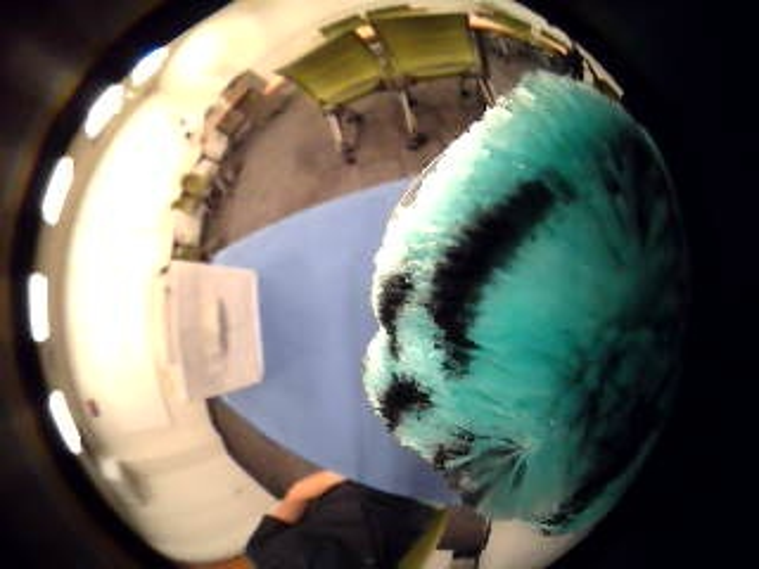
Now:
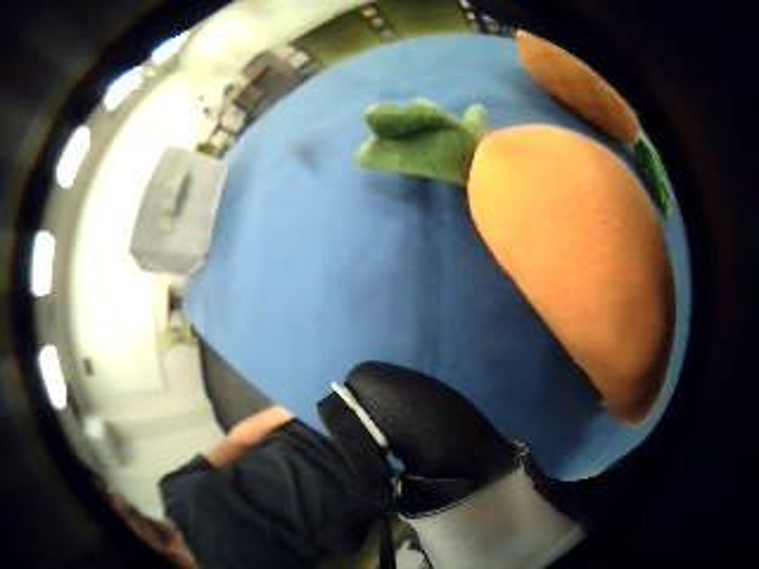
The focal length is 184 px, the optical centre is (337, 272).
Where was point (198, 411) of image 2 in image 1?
[205, 445]
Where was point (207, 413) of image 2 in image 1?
[216, 446]
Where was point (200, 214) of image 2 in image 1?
[246, 342]
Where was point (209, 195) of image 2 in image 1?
[249, 318]
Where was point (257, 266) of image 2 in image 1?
[353, 424]
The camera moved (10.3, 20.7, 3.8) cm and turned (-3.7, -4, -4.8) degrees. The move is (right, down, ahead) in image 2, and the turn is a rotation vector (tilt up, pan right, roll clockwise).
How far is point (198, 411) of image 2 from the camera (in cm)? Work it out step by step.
Match in image 1: (205, 445)
Lens distortion: too large to triangulate
Depth ≈ 215.5 cm
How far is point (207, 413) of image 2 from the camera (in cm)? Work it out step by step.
Match in image 1: (216, 446)
Lens distortion: too large to triangulate
Depth ≈ 225.9 cm
